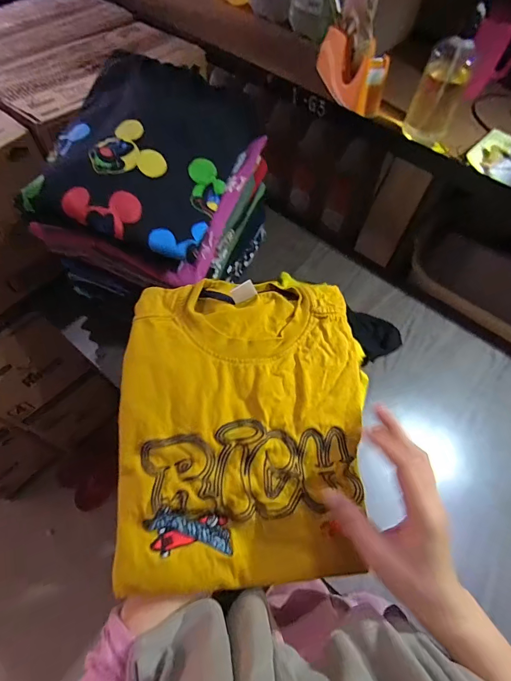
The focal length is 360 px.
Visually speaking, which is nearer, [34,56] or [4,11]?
[34,56]

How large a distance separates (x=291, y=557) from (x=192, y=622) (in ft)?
0.318

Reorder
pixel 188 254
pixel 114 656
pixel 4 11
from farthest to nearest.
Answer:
1. pixel 4 11
2. pixel 188 254
3. pixel 114 656

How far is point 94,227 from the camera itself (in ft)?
1.499

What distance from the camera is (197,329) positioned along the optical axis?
0.360 metres

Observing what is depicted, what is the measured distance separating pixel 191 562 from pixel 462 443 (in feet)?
1.872

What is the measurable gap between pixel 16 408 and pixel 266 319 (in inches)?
34.58

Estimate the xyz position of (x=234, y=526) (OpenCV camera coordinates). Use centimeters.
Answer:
(-1.8, 16.7, 32.5)

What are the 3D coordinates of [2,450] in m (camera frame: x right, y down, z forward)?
(-0.787, 0.343, 1.129)

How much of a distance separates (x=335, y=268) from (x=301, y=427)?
1.853 ft

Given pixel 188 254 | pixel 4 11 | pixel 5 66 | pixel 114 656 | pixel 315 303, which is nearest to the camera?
pixel 114 656

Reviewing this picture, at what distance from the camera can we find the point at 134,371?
0.334m

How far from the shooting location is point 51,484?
1.303 metres

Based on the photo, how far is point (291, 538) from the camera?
1.083 feet

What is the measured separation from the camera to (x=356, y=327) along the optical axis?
0.729m

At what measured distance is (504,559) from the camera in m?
0.579

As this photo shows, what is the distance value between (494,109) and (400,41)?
29.1cm

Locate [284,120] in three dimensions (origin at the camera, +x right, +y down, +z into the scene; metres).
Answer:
(0.081, -0.605, 0.996)

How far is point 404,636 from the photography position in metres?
0.277

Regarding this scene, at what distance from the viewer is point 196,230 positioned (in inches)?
18.64

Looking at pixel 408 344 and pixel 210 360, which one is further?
pixel 408 344

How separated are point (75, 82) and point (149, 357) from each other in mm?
623
